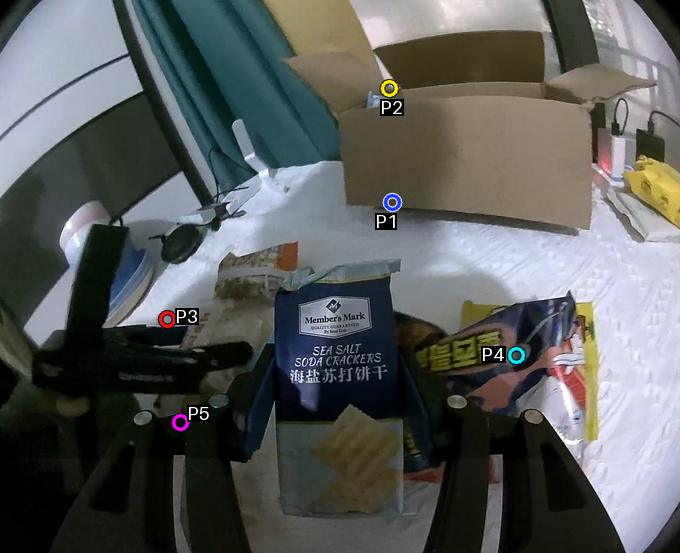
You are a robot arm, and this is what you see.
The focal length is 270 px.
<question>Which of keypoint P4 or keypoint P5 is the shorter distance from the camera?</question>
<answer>Keypoint P5.</answer>
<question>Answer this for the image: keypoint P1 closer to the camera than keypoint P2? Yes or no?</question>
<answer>Yes.</answer>
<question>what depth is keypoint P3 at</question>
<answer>About 31.1 centimetres.</answer>
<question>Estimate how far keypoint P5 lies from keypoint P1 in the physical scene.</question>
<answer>About 25.8 centimetres.</answer>
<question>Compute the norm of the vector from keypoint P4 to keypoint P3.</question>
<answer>About 38.0 centimetres.</answer>
